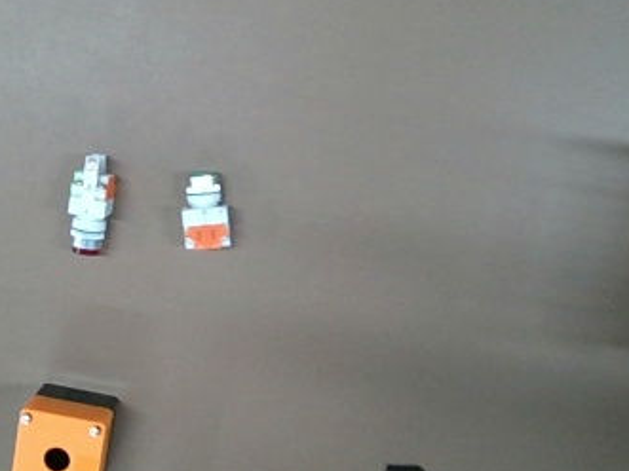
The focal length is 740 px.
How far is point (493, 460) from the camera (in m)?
0.653
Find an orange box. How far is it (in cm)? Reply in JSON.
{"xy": [65, 424], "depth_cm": 60.2}
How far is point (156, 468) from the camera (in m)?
0.669
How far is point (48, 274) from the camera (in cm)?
65.0
